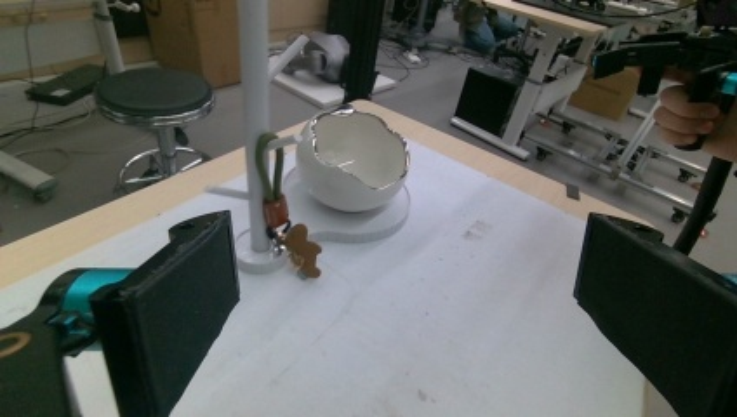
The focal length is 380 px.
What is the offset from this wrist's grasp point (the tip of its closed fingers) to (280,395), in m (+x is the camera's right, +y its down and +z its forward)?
(-0.079, 0.139, 0.181)

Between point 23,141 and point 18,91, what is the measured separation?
1.743 feet

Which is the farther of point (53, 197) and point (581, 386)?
point (53, 197)

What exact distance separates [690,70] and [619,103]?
271.1 cm

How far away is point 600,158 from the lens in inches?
79.60

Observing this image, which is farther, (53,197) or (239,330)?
(53,197)

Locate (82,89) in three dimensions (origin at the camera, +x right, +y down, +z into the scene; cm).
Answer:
(-145.0, -60.4, 189.4)

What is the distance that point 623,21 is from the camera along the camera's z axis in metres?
1.71

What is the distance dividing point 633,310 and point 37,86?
2.57 m

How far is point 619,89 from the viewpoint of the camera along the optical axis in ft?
8.33

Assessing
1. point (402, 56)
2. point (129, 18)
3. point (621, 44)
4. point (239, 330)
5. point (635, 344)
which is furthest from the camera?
point (402, 56)

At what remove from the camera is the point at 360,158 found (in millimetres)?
487

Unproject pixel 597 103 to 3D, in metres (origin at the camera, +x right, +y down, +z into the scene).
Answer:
(1.615, -0.745, 2.652)

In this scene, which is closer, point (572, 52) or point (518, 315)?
point (518, 315)

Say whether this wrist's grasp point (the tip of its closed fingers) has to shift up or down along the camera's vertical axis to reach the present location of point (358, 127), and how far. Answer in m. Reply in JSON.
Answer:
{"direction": "up", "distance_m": 0.110}

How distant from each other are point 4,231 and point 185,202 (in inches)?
47.51

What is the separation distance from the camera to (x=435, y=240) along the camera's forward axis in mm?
466

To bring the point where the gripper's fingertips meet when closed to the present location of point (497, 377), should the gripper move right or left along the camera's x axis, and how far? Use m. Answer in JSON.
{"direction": "right", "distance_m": 0.105}

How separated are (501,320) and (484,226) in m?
0.15

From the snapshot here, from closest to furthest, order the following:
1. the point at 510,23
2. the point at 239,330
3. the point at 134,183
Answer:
the point at 239,330
the point at 134,183
the point at 510,23

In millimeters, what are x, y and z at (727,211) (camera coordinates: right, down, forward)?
(1902, 13, 1988)

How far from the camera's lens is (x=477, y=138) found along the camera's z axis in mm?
2205

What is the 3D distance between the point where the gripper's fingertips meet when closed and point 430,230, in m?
0.37

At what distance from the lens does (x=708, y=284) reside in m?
0.06

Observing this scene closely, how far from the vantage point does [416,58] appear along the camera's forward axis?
326.4 centimetres

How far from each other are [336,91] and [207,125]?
0.83 m

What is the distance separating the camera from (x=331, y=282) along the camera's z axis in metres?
0.39
